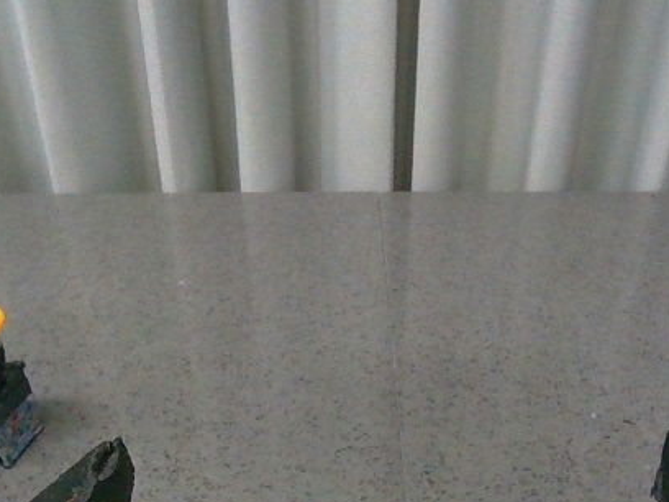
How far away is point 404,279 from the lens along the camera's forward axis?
50.1 centimetres

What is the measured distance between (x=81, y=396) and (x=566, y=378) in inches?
11.30

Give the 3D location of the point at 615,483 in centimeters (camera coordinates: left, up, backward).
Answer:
(-13.7, -11.3, -30.9)

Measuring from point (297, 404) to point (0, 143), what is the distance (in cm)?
53.0

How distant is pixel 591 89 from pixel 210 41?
1.235 feet

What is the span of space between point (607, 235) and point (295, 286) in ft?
0.927

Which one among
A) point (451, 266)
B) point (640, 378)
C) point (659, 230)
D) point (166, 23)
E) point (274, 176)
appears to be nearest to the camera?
point (640, 378)

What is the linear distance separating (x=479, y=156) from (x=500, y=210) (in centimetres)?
8.9

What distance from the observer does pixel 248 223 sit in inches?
23.70

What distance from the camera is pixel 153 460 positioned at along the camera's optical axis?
1.064 feet

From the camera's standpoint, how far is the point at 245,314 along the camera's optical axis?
45.6cm

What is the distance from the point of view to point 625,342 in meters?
0.421

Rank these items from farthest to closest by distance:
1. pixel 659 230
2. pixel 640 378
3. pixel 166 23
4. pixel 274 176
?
pixel 274 176
pixel 166 23
pixel 659 230
pixel 640 378

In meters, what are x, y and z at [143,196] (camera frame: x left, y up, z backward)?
(0.195, 0.055, -0.668)

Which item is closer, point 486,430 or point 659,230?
point 486,430

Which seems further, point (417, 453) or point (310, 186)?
point (310, 186)

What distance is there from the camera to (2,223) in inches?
23.78

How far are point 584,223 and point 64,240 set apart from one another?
464 millimetres

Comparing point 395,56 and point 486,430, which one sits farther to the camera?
point 395,56

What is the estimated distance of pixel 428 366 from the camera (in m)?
0.397

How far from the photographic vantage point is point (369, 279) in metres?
0.501

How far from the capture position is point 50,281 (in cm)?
50.1

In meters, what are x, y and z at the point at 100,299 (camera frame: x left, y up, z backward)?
(0.172, -0.036, -0.476)
